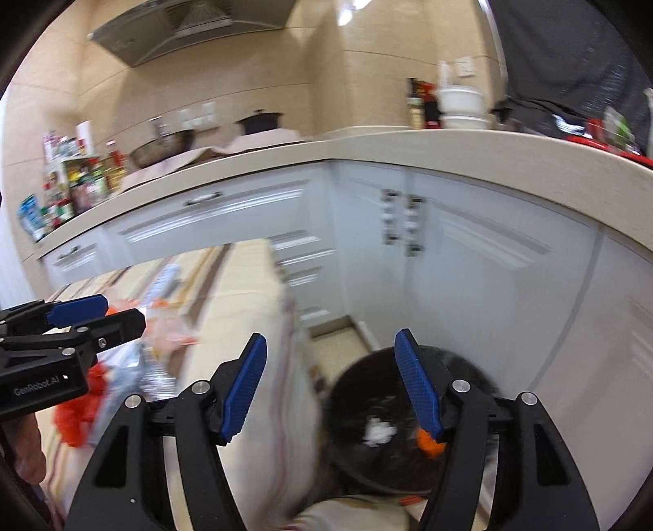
Query: I need to know if the point at (392, 73) is closer than 30 centimetres to the camera. (Y/N)
Result: N
Query: Quick one: depth of the point at (404, 94)?
Result: About 76.2 centimetres
Query: What's the as-the-crow-flies distance from the point at (187, 267) to the point at (255, 413)?
Result: About 33.4 centimetres
Query: In this image, is the point at (351, 340) over 200 centimetres away from the camera? (Y/N)
Result: N
Query: What's the range from the camera to the point at (187, 267)?
Result: About 41.1 centimetres
Query: depth from camera for the point at (533, 257)
Result: About 22.1 centimetres
Query: Is the point at (255, 413) or the point at (437, 102) the nearer one?
Result: The point at (255, 413)
